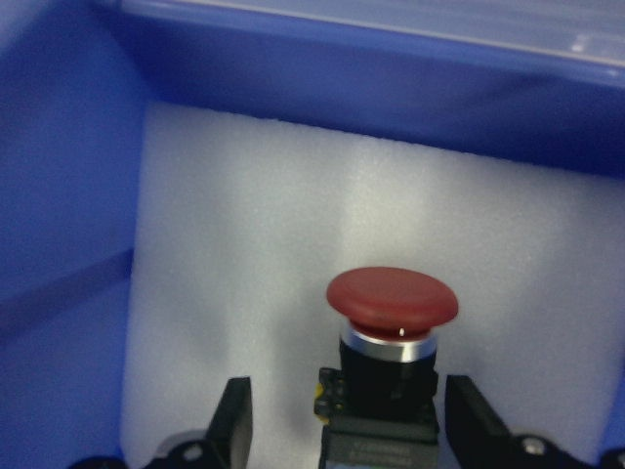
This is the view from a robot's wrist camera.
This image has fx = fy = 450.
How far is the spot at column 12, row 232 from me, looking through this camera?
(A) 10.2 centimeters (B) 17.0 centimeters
(A)
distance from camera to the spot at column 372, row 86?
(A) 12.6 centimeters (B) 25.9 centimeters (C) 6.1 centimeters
(A)
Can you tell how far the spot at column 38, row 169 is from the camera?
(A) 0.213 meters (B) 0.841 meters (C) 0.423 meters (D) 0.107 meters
(D)
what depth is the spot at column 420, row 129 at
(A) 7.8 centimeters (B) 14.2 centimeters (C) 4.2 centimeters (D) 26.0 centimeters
(B)
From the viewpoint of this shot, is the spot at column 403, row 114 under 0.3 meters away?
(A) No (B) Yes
(B)
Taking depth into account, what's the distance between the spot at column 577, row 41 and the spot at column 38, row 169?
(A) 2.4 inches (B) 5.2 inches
(B)
